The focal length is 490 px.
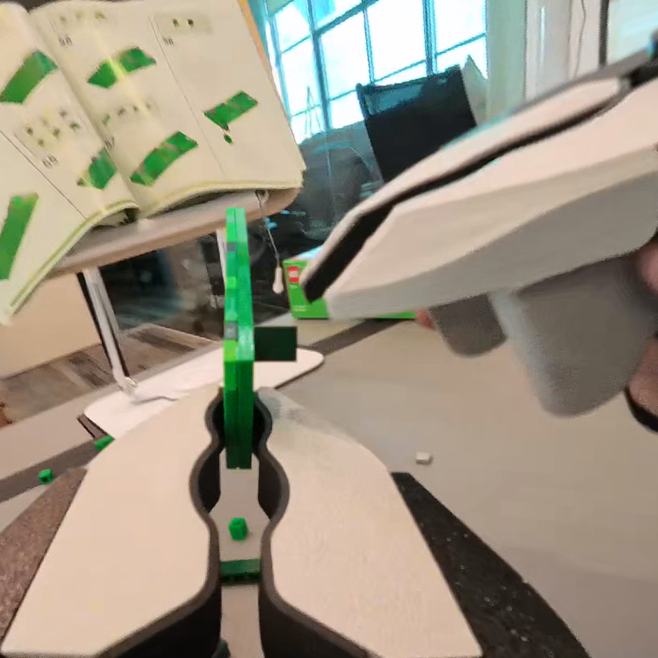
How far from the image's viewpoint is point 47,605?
0.185ft

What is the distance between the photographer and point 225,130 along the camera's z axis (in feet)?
1.543

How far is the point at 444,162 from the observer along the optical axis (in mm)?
137

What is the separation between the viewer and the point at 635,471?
10.95 inches

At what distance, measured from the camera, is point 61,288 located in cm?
345.3

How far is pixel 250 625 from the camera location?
0.648ft

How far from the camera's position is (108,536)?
70 mm
